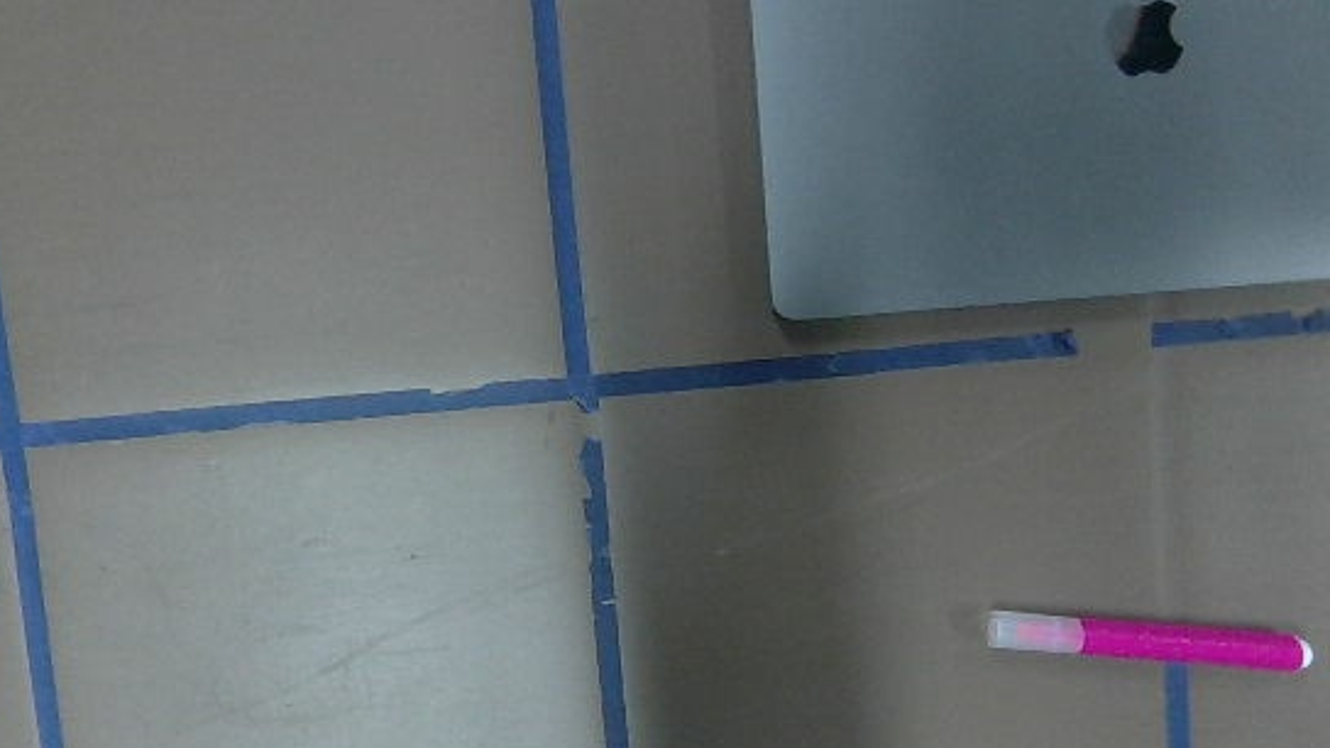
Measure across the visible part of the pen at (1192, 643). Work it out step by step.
Actual span ≈ 13.7 cm
Endpoints: (986, 628), (1310, 653)
Span in pixels = √((1310 - 986)² + (653 - 628)²) = 325 px
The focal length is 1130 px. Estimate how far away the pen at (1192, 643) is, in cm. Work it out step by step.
Depth = focal length · actual span / span in pixels = 1130 · 13.7 / 325 = 47.6 cm
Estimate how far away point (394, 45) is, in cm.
46.4
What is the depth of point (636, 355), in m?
0.476
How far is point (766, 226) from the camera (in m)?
0.469
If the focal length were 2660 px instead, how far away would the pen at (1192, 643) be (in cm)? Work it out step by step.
Depth = focal length · actual span / span in pixels = 2660 · 13.7 / 325 = 112.1 cm
